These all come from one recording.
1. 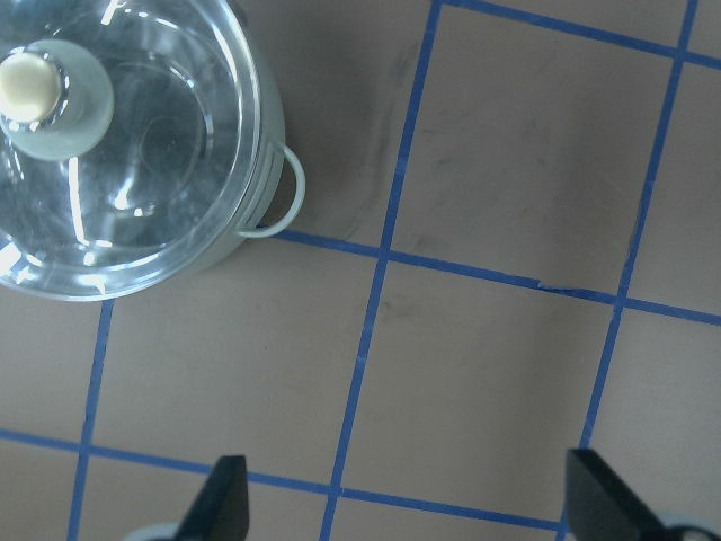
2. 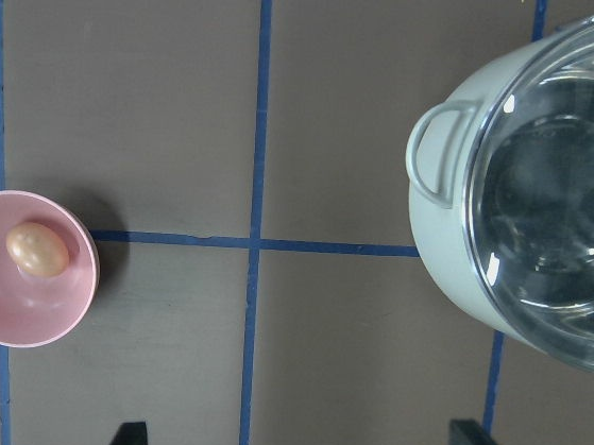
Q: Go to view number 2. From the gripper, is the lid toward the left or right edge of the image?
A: right
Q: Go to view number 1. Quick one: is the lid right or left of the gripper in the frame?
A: left
